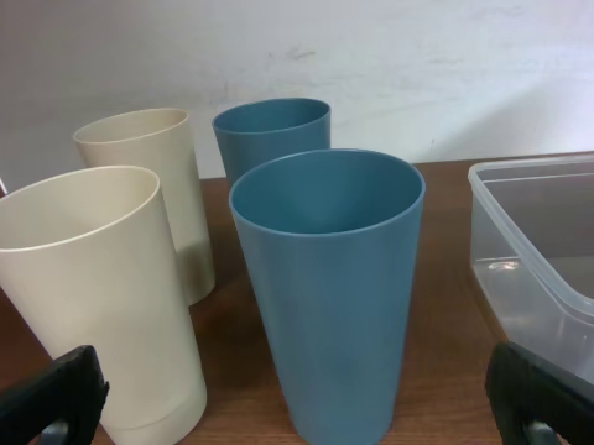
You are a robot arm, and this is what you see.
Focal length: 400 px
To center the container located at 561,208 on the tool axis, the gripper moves 9 inches to the right and 3 inches down.
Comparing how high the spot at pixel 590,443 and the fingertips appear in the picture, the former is lower.
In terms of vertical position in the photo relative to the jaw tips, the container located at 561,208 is further up.
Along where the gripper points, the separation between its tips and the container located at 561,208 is 10 inches.
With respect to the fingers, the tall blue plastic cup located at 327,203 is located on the right.
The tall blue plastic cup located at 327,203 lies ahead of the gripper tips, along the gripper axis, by 6 inches.
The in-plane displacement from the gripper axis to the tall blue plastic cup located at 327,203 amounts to 1 inch to the right and 1 inch down.
